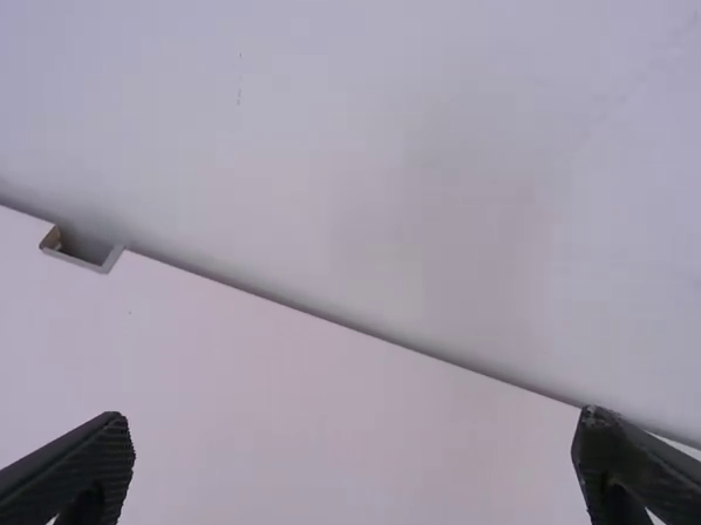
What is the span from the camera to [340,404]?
0.417 meters

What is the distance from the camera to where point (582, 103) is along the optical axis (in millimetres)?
253

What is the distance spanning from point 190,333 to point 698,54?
15.73 inches

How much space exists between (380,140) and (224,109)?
0.107 metres

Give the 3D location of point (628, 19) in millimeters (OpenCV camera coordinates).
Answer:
(132, -115, 217)

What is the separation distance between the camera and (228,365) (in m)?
0.405

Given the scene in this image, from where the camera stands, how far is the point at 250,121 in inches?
12.28

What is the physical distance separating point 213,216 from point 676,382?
46.4cm

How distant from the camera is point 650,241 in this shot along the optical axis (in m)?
0.317

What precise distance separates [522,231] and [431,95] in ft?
0.413

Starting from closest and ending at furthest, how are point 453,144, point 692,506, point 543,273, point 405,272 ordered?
point 692,506
point 453,144
point 543,273
point 405,272

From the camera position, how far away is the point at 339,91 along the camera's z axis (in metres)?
0.280

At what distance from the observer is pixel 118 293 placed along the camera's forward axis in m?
0.411

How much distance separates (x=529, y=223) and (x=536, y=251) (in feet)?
0.101

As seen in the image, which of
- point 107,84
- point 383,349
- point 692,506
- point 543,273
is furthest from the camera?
point 383,349

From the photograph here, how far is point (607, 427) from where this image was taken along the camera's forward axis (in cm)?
8.2

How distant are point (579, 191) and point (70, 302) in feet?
1.345

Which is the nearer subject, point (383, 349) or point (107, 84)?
point (107, 84)

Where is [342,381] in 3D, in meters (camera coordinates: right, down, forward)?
(-0.007, 0.111, 0.429)

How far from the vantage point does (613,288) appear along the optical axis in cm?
36.0

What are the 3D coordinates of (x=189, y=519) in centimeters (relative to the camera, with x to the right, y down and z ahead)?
(-11.8, 18.9, 33.3)

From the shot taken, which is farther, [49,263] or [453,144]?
[49,263]

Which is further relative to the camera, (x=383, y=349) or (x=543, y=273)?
(x=383, y=349)
